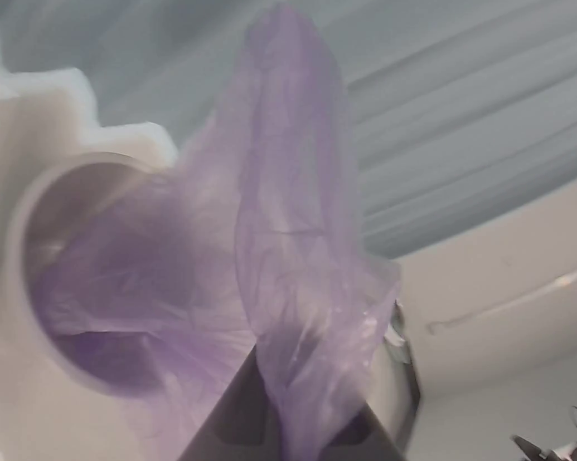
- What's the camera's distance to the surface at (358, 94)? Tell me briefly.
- Somewhere near 61.4 centimeters.
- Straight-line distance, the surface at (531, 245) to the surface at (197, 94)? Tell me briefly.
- Best guess: 230.5 centimeters.
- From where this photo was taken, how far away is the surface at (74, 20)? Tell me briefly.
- 28.5 centimeters from the camera.
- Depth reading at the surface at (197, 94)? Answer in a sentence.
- I'd estimate 54.3 centimeters.
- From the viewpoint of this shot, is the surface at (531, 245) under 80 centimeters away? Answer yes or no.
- no
